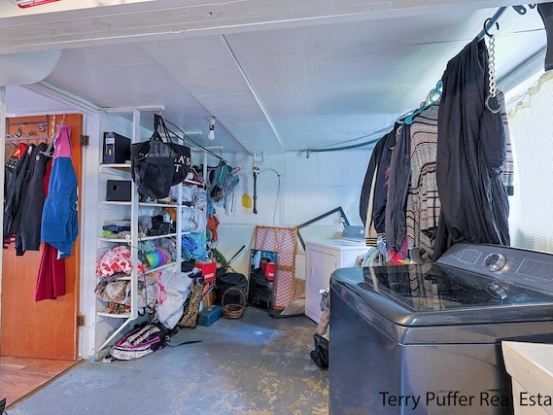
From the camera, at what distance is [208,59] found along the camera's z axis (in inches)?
57.9

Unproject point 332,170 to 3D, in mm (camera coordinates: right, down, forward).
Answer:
(730, -483, 3916)

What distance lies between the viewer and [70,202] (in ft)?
6.96

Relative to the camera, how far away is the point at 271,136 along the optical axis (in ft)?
9.74

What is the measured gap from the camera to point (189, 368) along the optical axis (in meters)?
2.19

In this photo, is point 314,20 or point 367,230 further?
point 367,230

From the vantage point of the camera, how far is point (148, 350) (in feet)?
7.90

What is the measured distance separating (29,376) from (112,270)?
91 centimetres

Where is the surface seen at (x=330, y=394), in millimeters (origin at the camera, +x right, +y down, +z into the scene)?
(183, 634, 1017)

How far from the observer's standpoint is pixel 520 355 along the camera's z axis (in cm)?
57

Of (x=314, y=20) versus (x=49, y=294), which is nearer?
(x=314, y=20)

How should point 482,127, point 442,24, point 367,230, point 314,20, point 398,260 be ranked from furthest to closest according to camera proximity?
point 367,230
point 398,260
point 442,24
point 482,127
point 314,20

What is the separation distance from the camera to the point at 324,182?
12.9 ft

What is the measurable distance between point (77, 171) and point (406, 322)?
2.57 meters

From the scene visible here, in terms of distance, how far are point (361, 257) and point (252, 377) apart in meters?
1.52

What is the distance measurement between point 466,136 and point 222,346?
2388mm

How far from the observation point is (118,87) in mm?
1961

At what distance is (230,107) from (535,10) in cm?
161

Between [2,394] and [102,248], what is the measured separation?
1.08m

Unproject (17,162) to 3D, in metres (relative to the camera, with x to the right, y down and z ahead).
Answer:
(-2.02, -0.35, 2.22)

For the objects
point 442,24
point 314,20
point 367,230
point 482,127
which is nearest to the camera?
point 314,20

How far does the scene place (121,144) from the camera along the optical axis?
2397 millimetres

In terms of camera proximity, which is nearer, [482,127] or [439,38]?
[482,127]
